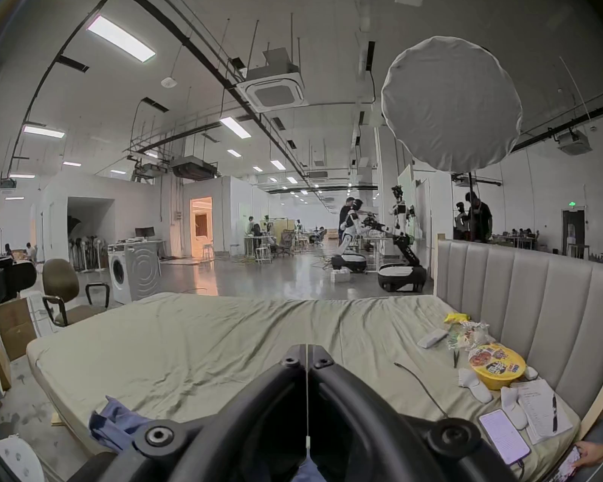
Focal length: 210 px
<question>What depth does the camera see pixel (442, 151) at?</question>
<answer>105.7 cm</answer>
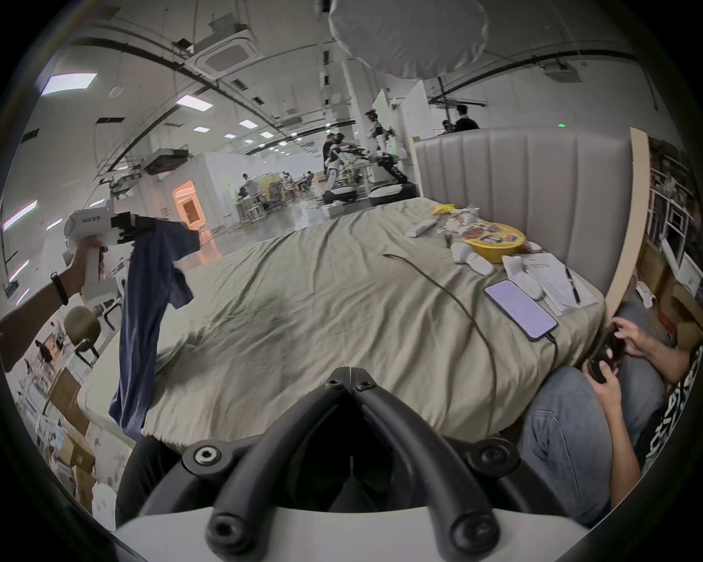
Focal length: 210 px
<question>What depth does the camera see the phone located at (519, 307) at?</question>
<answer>31.0 cm</answer>
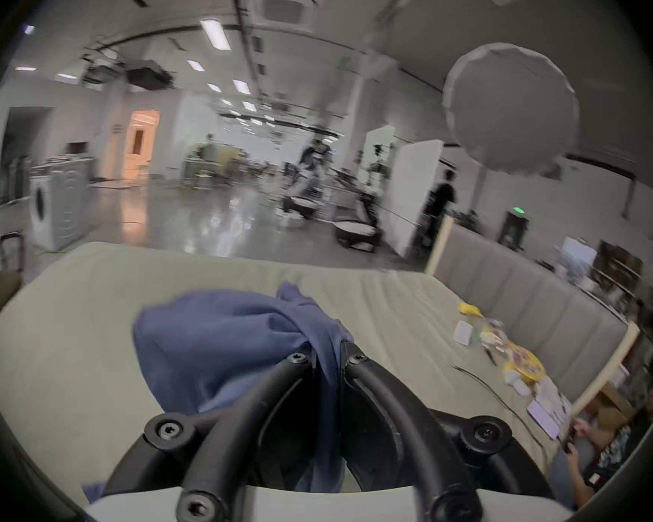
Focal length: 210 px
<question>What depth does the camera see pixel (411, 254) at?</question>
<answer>300.1 cm</answer>
